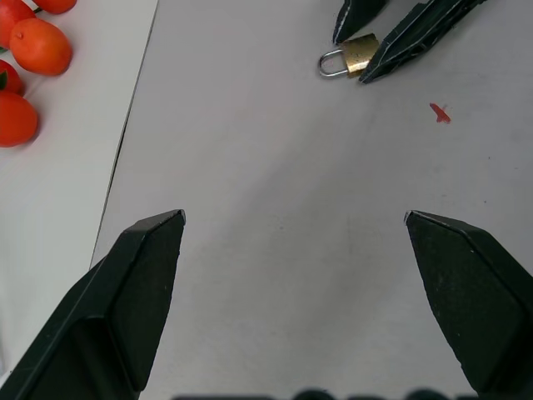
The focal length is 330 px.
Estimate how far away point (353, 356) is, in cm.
15.5
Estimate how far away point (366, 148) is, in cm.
18.6
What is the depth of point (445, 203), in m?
0.168
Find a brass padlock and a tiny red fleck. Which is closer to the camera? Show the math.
Brass padlock: pixel (358, 50), depth ≈ 19.9 cm
Tiny red fleck: pixel (443, 117), depth ≈ 17.9 cm
Depths: 17.9 < 19.9
Closer to the camera: tiny red fleck
